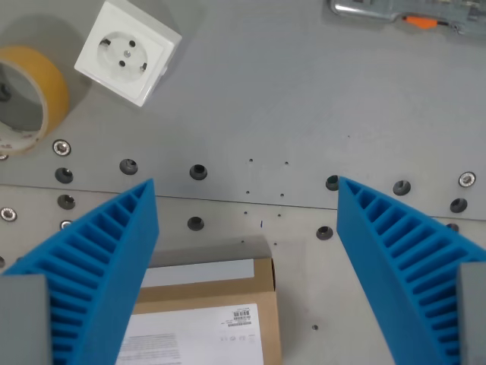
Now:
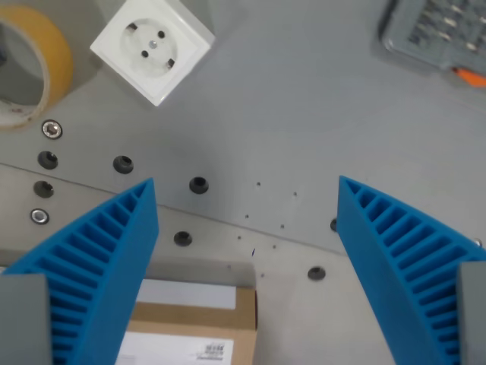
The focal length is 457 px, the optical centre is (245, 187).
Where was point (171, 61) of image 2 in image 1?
[144, 64]
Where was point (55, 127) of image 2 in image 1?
[64, 145]
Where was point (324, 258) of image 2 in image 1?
[329, 217]
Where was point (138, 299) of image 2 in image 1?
[166, 284]
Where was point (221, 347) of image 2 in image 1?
[247, 312]
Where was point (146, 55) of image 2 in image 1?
[123, 64]
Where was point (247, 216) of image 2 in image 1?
[247, 192]
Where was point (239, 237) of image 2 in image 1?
[245, 212]
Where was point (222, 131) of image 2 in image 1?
[208, 119]
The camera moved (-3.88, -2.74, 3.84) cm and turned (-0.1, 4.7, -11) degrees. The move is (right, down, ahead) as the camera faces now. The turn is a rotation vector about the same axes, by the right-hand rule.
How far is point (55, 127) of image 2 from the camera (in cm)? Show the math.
Match in image 1: (64, 145)
Lens distortion: small
Without the rotation = (64, 145) rotated by (0.1, -4.7, 11) degrees = (31, 104)
Shift in x = 31 - 55 = -24 px
Pixels from centre = 31 - 245 = -214 px
Depth = (focal length × move right - pixels from centre × move ahead) / shift = (457 × (-3.88) - (-214) × 3.84) / (-24) = (-1773.16 - (-821.76)) / (-24) = -951.4 / (-24) = 39.6 cm
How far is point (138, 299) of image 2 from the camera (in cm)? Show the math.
Match in image 1: (166, 284)
Lens distortion: small
Without the rotation = (166, 284) rotated by (0.1, -4.7, 11) degrees = (110, 264)
Shift in y = 264 - 299 = -35 px
Pixels from centre = 264 - 187 = 77 px
Depth = (focal length × move down - pixels from centre × move ahead) / shift = (457 × (-2.74) - 77 × 3.84) / (-35) = (-1252.18 - 295.68) / (-35) = -1547.86 / (-35) = 44.2 cm
